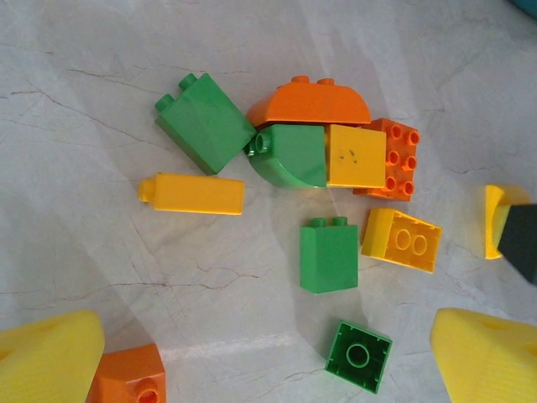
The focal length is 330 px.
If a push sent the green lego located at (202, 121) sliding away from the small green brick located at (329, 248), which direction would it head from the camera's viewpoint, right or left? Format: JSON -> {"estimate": "left"}
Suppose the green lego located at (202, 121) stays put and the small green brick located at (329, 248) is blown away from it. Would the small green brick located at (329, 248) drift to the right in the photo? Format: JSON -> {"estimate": "yes"}
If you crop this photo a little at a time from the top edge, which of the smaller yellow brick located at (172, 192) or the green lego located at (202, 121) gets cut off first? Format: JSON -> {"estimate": "the green lego"}
